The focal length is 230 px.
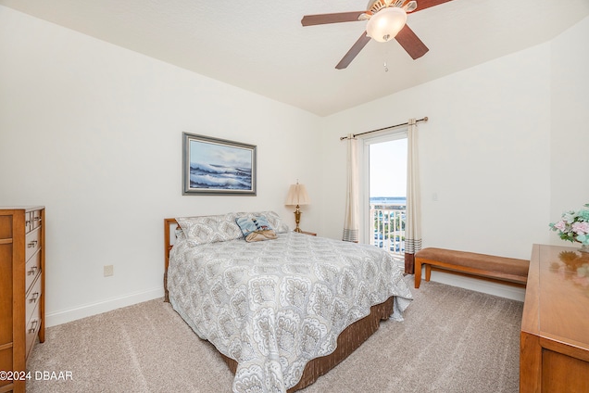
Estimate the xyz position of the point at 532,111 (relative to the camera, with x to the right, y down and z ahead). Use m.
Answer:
(2.67, -0.95, 2.63)

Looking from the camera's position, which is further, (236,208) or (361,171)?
(361,171)

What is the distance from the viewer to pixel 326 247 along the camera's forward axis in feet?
7.42

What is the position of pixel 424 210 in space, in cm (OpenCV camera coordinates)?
(190, 21, 342)

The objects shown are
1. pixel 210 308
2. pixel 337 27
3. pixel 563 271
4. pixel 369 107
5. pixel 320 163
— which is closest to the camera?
pixel 563 271

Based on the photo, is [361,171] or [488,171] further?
[361,171]

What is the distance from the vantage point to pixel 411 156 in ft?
11.3

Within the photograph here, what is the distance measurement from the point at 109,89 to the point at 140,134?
1.67 ft

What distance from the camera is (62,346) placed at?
183 cm

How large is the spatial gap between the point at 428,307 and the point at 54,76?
14.4ft

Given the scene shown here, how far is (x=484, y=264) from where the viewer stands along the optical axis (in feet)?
8.38

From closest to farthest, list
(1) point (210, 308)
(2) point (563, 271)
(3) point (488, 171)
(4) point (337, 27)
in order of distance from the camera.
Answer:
(2) point (563, 271)
(1) point (210, 308)
(4) point (337, 27)
(3) point (488, 171)

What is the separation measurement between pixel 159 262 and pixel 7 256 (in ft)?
5.34

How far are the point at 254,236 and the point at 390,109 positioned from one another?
2.95m

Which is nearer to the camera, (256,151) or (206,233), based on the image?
(206,233)

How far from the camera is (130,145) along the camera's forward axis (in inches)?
101

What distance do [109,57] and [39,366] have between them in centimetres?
277

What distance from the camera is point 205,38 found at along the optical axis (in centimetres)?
239

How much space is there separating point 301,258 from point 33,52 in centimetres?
303

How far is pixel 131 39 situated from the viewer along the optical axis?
2.40 m

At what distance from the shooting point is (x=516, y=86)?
8.93ft

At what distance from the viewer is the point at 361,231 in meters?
4.30

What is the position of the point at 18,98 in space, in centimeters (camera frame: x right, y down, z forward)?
(-243, -86, 204)
